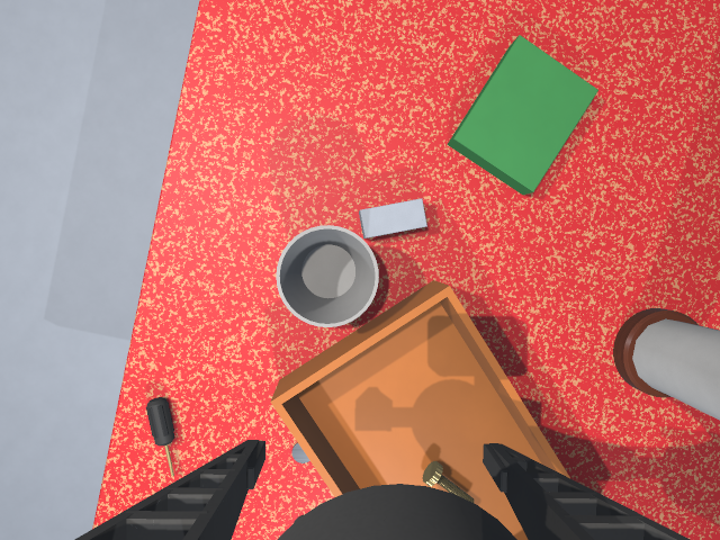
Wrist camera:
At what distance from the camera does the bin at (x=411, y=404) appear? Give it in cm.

46.8 centimetres

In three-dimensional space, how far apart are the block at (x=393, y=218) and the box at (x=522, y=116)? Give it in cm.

15.7 centimetres

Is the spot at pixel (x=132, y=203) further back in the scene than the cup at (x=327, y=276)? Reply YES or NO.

YES

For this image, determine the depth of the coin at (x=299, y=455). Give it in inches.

18.3 inches

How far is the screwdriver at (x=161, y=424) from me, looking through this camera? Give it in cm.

43.9 centimetres

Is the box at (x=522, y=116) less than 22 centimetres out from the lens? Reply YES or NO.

NO

